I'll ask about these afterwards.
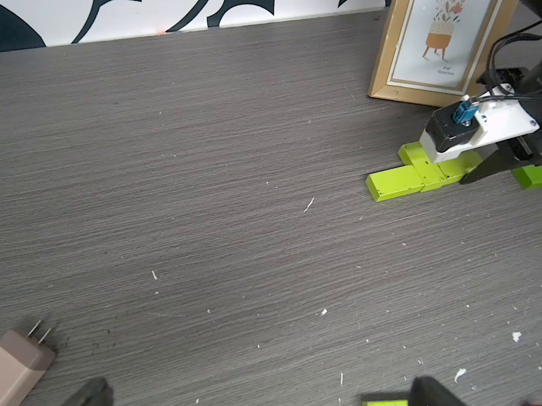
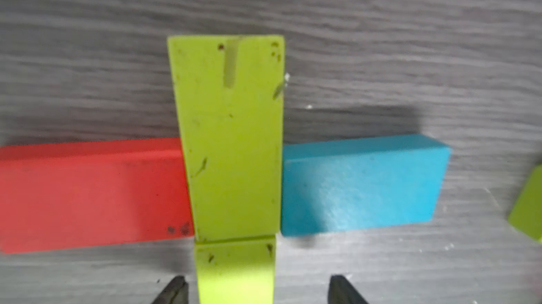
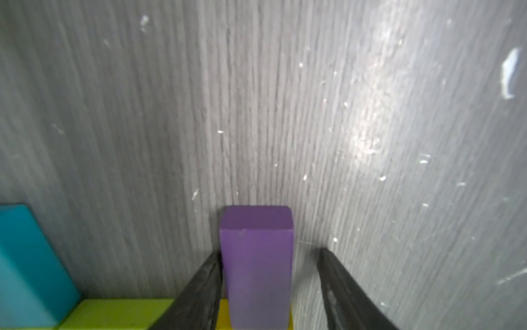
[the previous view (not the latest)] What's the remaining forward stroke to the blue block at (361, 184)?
0.6cm.
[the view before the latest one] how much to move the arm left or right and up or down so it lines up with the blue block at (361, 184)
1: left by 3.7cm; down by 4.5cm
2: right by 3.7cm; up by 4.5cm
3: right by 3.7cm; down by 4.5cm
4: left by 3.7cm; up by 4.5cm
2: right by 3.7cm; up by 4.5cm
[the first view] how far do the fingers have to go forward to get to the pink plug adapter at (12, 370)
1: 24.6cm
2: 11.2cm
2: 11.2cm
